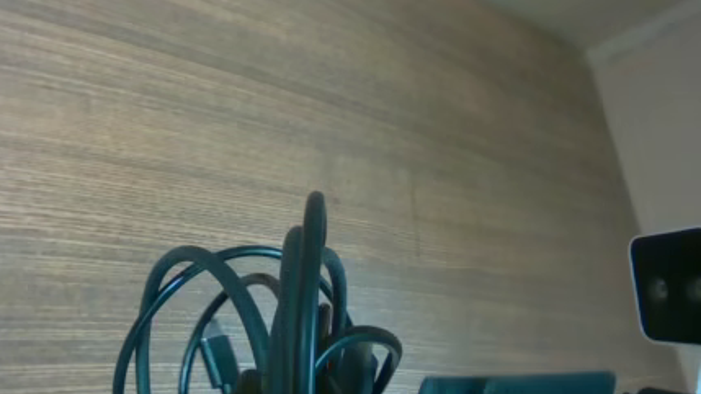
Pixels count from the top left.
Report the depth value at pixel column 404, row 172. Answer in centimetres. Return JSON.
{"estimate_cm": 53.6}
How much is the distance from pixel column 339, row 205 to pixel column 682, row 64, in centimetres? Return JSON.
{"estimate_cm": 63.3}
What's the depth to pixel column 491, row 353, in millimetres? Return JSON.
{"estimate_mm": 526}
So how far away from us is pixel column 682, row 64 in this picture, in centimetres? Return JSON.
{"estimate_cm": 82.1}
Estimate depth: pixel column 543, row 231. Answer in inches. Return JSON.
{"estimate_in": 26.0}
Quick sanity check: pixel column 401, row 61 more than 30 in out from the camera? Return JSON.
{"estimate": false}
